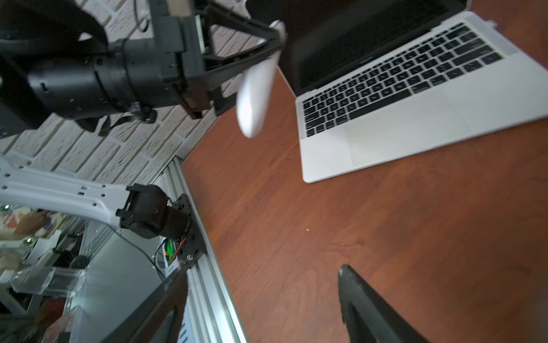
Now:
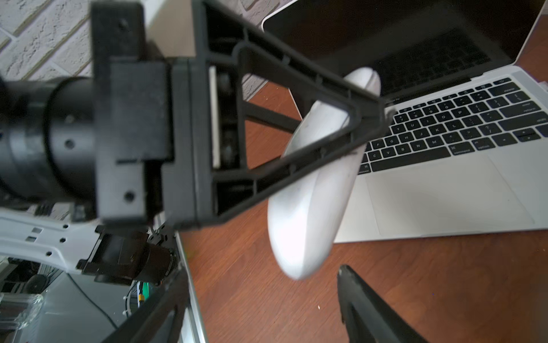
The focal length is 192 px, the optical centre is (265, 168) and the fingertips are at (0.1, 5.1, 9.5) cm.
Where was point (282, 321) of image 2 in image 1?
[280, 245]
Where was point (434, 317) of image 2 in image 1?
[395, 216]
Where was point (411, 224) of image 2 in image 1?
[377, 152]
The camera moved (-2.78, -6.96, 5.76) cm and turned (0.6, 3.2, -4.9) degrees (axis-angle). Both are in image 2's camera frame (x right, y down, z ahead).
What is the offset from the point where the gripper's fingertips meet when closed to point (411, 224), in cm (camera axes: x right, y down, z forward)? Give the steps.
Match in image 1: (377, 152)
Lens distortion: small, but non-square pixels can throw off triangulation
Estimated depth ≈ 24.3 cm
Right of the camera ≈ 18.6 cm
Down from the camera ≈ 6.6 cm
Offset = (right, down, depth) - fingertips = (18.6, 6.6, 24.3) - (0.1, 5.1, 9.5) = (18.5, 1.5, 14.8) cm
Between the fingers? no
